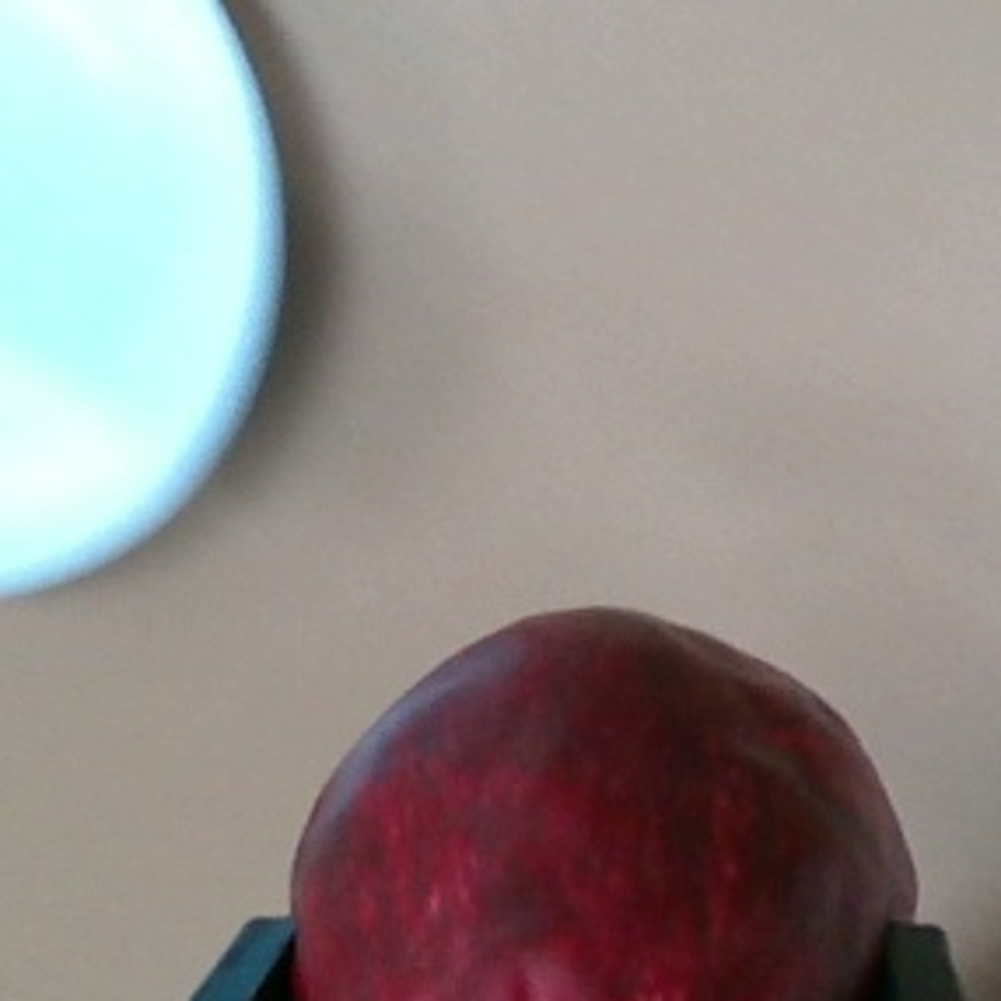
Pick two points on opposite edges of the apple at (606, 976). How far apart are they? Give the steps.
True size ≈ 5.8 cm
Endpoints: (295, 976), (876, 976)
Apparent size = 876 − 295 = 581 px
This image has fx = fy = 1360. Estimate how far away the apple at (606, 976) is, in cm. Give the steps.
Distance from the camera = focal length × true size ÷ apparent size = 1360 × 5.8 ÷ 581 = 13.6 cm
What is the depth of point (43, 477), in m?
0.349
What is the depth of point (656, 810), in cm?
12.9
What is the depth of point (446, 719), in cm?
14.2
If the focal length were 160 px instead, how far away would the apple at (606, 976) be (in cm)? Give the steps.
Distance from the camera = focal length × true size ÷ apparent size = 160 × 5.8 ÷ 581 = 1.6 cm
